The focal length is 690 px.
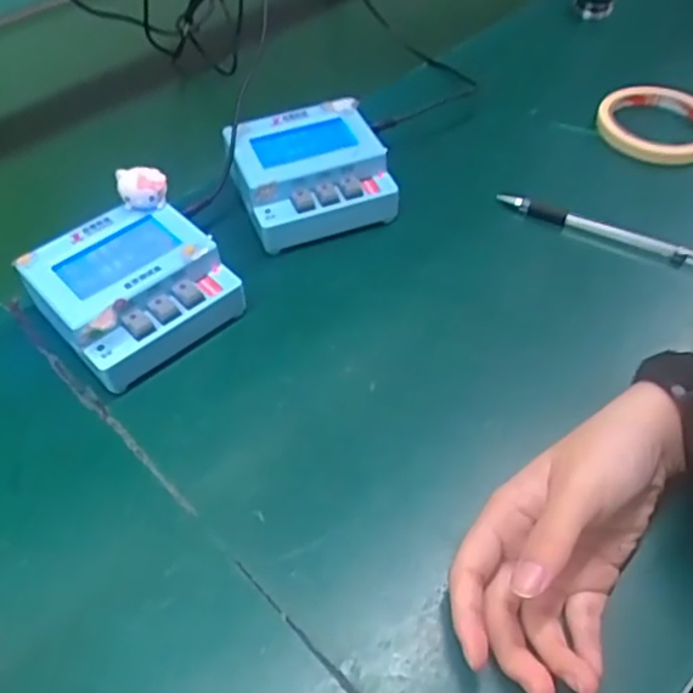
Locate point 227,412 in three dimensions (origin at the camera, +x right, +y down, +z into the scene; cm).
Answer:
(-6.9, 3.9, 40.7)

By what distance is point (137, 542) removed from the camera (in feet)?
1.166

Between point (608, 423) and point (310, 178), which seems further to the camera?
point (310, 178)

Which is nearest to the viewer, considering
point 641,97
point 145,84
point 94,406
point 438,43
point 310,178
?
point 94,406

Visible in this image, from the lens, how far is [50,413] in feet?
1.344

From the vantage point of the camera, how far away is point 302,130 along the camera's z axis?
1.665ft

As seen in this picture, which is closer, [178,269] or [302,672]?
[302,672]

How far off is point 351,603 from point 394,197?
0.274 metres

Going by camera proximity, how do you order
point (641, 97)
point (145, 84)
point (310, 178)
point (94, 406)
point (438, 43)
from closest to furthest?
point (94, 406) < point (310, 178) < point (641, 97) < point (145, 84) < point (438, 43)

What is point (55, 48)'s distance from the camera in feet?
2.227

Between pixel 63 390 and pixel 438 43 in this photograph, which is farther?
pixel 438 43

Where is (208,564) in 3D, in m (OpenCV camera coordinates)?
(-0.069, 0.110, 0.350)

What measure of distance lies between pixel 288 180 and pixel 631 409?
0.266m

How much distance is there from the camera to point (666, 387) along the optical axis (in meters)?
0.346

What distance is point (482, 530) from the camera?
0.316 metres

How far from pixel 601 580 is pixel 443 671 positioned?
0.086m

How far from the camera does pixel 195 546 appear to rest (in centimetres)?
35.5

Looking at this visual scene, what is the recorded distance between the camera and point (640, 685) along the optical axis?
31.1 cm

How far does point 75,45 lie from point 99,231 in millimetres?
326

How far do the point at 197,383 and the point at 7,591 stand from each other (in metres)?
0.146

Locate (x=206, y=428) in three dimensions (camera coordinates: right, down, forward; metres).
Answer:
(-0.080, 0.047, 0.398)

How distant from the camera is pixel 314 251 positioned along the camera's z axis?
49.0 centimetres

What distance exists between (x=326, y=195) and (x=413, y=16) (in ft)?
1.998
